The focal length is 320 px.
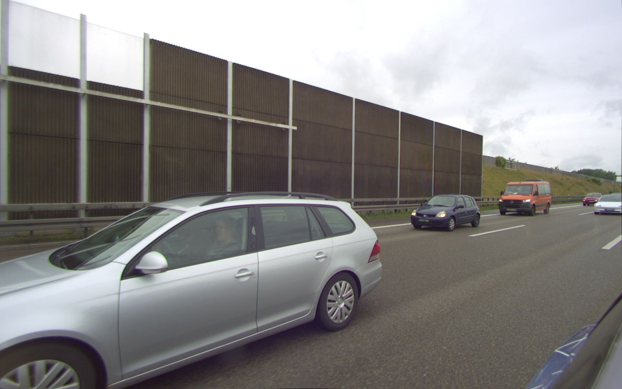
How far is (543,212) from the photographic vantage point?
76.5 feet

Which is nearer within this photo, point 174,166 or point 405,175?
point 174,166

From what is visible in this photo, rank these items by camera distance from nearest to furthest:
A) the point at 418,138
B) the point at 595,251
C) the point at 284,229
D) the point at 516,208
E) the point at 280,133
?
the point at 284,229, the point at 595,251, the point at 280,133, the point at 516,208, the point at 418,138

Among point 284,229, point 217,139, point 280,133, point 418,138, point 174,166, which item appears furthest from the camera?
point 418,138

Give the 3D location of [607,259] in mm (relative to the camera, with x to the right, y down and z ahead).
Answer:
(6653, 1462, 7122)

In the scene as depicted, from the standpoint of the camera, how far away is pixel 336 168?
752 inches

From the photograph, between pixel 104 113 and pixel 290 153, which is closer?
pixel 104 113

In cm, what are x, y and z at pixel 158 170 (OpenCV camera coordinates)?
(-585, -77, 1273)

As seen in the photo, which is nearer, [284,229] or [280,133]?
[284,229]

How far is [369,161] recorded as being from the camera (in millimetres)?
21108

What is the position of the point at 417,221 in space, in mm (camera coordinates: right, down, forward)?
(4567, 1229, 13228)

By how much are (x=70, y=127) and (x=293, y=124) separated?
31.4 ft

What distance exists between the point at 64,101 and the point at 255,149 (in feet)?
24.4

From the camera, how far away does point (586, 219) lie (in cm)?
1746

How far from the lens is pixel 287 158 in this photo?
54.9ft

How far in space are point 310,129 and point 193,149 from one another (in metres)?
6.68

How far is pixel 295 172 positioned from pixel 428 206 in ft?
22.9

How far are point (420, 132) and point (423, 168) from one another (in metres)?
2.78

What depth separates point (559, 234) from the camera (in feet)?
36.9

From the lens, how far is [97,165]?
37.4ft

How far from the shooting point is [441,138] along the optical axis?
27.1m

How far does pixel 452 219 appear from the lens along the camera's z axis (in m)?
12.5

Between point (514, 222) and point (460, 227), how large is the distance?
431cm
